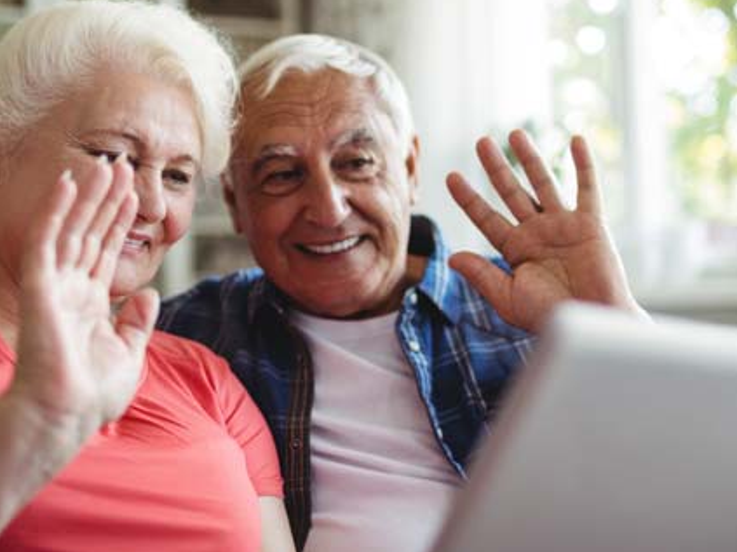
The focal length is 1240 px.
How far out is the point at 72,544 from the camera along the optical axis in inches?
44.4

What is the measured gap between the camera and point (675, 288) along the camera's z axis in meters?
3.09

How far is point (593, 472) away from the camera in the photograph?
0.69m

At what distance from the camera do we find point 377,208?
5.55ft

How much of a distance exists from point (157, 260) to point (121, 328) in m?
0.36

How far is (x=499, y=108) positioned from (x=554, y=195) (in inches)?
88.7

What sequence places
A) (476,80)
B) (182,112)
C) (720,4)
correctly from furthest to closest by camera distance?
(476,80) > (720,4) > (182,112)

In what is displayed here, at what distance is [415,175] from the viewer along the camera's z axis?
5.96ft

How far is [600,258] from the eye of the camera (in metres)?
1.47

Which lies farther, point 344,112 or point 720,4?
point 720,4

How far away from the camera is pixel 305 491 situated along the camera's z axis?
153 centimetres

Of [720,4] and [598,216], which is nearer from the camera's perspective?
[598,216]

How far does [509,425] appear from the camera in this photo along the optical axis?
0.64 meters

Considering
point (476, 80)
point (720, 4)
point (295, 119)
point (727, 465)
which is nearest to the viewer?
point (727, 465)

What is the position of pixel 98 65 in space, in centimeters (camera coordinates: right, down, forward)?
(-29, -23, 135)

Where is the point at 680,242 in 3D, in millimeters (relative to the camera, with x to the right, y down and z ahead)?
(810, -86, 3165)

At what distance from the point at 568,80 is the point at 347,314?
7.30 ft

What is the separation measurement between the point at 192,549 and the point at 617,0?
8.59ft

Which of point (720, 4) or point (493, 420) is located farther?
point (720, 4)

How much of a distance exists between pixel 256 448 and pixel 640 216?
2.17 metres

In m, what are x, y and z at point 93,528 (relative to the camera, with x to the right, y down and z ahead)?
(-0.25, 0.23, 1.14)

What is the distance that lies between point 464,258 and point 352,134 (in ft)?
0.82

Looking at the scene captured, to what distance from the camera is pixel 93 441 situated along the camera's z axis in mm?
1188
